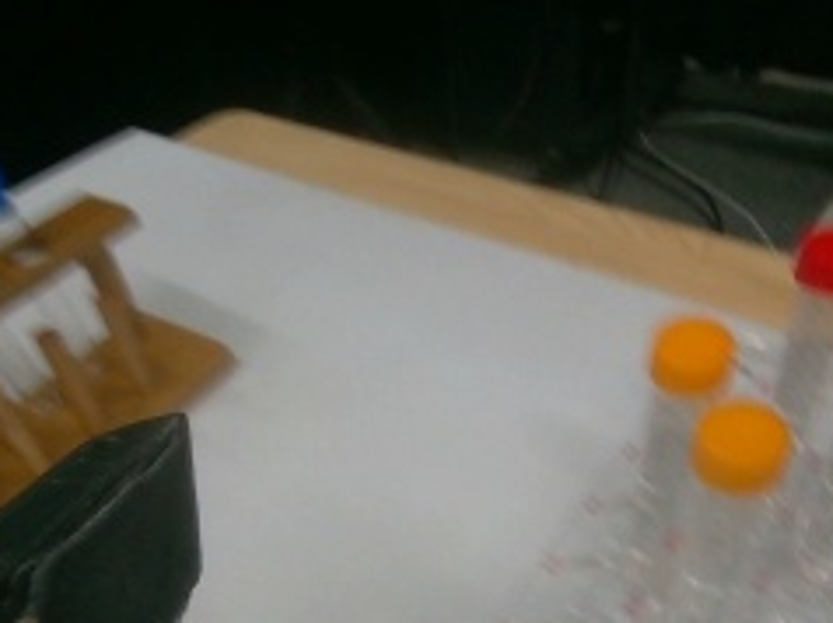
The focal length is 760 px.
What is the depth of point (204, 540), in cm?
31.3
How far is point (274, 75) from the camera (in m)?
1.588
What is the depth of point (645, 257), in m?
0.463
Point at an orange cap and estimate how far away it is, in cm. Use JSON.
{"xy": [740, 439], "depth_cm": 16.8}
